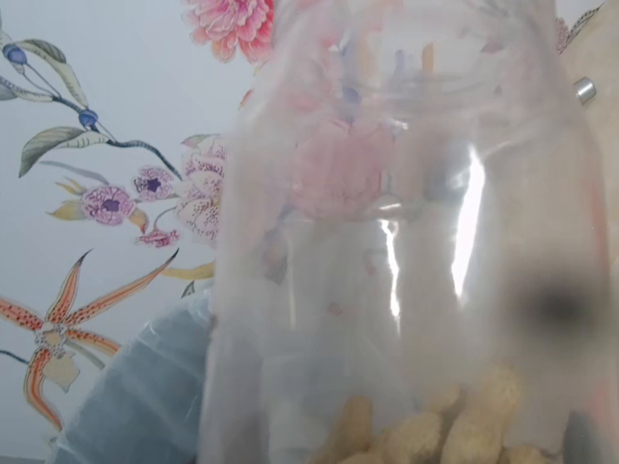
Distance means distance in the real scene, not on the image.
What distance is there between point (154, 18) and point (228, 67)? 6.4 cm
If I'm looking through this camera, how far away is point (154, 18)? 36.9 cm
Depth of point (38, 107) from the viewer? 38.2 cm
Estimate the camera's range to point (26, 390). 50.5 cm
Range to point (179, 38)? 38.0 cm
